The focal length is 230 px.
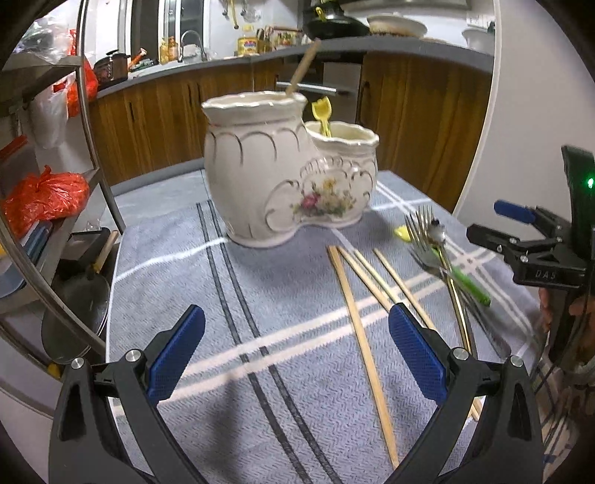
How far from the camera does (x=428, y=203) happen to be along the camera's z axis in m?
0.299

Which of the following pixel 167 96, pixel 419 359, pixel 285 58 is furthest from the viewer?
pixel 167 96

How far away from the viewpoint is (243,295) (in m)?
0.178

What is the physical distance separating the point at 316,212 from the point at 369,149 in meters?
0.080

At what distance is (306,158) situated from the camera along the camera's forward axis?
17.6 cm

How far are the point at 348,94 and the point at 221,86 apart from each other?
104.6 centimetres

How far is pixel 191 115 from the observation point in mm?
1229

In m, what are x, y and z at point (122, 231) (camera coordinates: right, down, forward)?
(-0.711, -0.054, 0.747)

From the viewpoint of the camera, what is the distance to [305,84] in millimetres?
775

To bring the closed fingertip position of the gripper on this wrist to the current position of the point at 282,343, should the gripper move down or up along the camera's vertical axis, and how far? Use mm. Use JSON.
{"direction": "down", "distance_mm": 34}

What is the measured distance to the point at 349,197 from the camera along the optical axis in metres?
0.209

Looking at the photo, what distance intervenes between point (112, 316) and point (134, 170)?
1.572 metres

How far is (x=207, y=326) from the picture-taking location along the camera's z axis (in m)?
0.156

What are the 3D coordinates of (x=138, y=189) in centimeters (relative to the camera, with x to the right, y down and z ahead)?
(-112.3, -39.6, 133.8)

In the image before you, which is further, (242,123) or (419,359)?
(242,123)

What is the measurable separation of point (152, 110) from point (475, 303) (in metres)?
1.680

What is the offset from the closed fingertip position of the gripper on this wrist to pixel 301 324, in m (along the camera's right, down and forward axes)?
(0.005, 0.024, 0.031)

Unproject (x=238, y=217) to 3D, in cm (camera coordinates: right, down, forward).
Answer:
(-4.8, -2.3, 18.9)

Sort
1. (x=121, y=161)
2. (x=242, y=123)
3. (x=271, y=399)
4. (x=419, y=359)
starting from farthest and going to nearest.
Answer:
(x=121, y=161), (x=242, y=123), (x=271, y=399), (x=419, y=359)

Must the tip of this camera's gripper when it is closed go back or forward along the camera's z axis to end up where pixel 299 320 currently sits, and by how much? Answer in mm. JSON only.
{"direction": "forward", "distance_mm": 34}

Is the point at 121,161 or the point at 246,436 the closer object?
the point at 246,436

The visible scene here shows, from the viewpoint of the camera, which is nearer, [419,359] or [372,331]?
[419,359]

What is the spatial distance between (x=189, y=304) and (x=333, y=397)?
12.8 cm

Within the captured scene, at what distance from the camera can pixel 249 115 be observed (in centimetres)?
13.5

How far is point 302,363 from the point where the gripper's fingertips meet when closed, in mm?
46

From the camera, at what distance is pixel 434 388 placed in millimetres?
57

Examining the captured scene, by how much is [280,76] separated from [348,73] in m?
0.535
